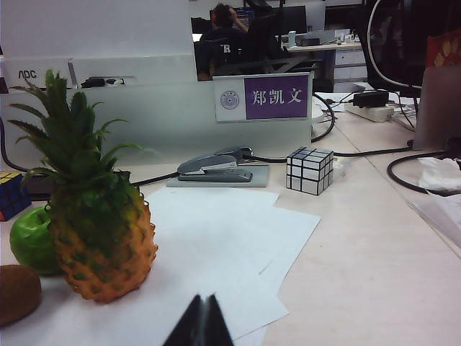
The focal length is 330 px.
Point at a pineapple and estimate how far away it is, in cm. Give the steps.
Location: (101, 228)
Edge pixels: (46, 74), (131, 289)
Apparent size = sqrt((131 - 46)^2 + (289 - 74)^2) = 231 px
Actual size ≈ 22.0 cm
Distance = focal length * actual size / apparent size = 330 * 22.0 / 231 = 31.4 cm
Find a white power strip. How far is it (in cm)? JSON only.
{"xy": [379, 114], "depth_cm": 85.4}
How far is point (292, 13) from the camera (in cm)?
386.8
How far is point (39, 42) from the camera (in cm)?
79.0
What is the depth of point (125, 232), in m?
0.311
